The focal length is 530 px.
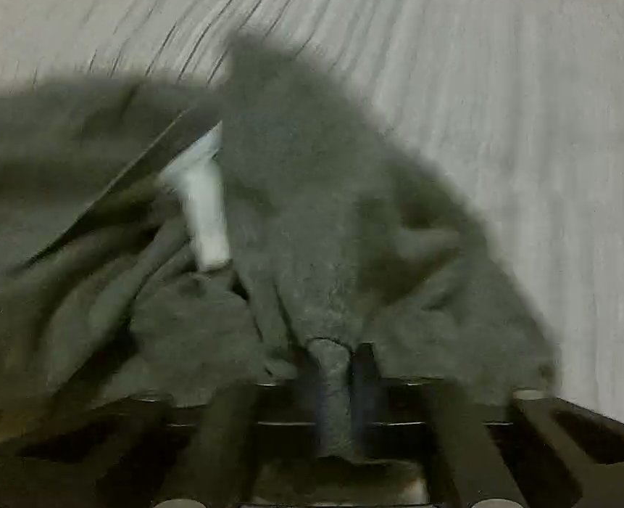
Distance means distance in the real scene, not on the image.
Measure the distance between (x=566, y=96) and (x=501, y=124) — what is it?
77 mm

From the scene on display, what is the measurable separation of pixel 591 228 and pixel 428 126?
0.11 meters

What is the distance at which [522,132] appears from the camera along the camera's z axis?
317 millimetres

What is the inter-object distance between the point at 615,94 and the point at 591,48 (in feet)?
0.21

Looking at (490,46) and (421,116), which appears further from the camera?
(490,46)

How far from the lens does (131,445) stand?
3.01 inches

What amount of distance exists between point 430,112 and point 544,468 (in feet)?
0.92

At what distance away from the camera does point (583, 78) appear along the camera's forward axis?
0.37 meters

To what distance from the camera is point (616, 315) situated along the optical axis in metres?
0.23

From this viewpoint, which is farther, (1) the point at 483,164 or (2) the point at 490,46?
(2) the point at 490,46

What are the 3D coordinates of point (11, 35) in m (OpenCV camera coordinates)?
(-0.259, -0.185, 0.389)

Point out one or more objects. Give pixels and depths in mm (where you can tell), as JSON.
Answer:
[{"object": "grey garment", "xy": [108, 233]}, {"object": "bed cover", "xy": [485, 15], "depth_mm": 417}]

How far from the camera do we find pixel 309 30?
0.39 metres

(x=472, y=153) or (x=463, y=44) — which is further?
(x=463, y=44)

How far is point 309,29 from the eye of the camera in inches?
15.28

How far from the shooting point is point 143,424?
8.3 centimetres

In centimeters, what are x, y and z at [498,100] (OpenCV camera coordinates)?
(12.4, -10.1, 33.7)

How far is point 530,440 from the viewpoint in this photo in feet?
0.26
